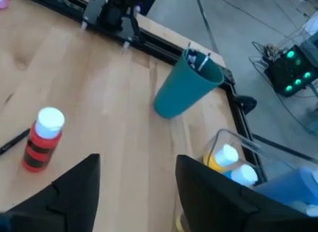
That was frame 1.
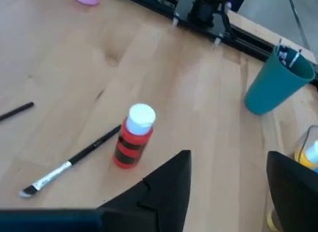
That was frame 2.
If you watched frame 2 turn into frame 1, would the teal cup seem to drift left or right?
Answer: left
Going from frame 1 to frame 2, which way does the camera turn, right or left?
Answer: left
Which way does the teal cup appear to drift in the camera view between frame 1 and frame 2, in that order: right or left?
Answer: right
